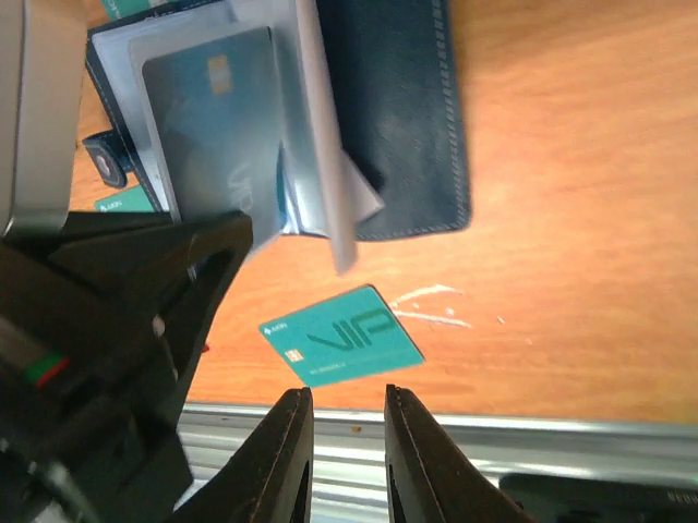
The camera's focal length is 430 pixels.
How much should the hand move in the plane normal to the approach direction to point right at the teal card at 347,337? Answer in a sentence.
The gripper should go 0.1 centimetres to the left and 6.8 centimetres down.
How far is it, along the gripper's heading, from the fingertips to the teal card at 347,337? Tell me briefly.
12.0 centimetres more.
